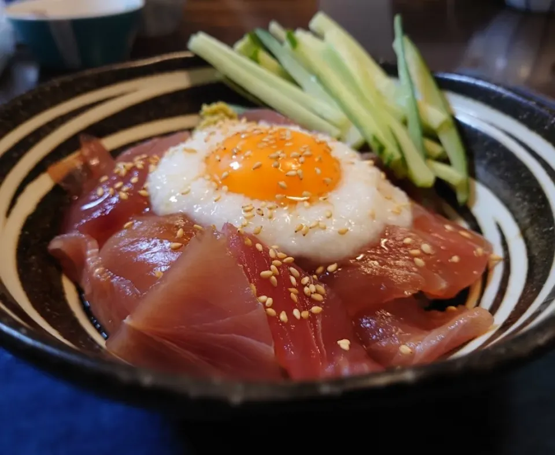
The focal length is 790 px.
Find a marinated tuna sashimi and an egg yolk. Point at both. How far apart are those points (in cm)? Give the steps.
Marinated tuna sashimi: at (412, 263), depth ≈ 21.7 cm
Egg yolk: at (274, 165), depth ≈ 23.0 cm
Gap in the image plane ≈ 4.7 cm
Depth gap = 23.0 − 21.7 = 1.3 cm
Distance = √(gap in the image plane² + depth gap²) = √(4.7² + 1.3²) = 4.9 cm
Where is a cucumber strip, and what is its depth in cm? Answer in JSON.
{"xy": [444, 106], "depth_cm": 27.0}
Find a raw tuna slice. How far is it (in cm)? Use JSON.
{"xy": [200, 321], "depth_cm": 19.0}
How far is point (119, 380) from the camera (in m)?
0.155
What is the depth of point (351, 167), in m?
0.242
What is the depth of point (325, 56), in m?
0.286
